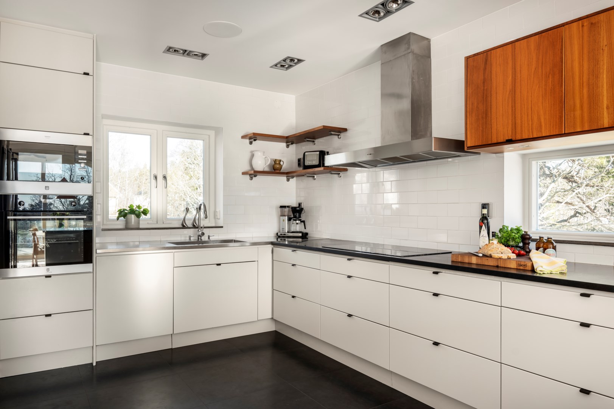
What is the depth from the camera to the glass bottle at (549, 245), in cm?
234.1
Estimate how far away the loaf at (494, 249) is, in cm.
243.6
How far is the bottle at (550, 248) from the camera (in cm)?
234.1
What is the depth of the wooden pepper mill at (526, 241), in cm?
240.4
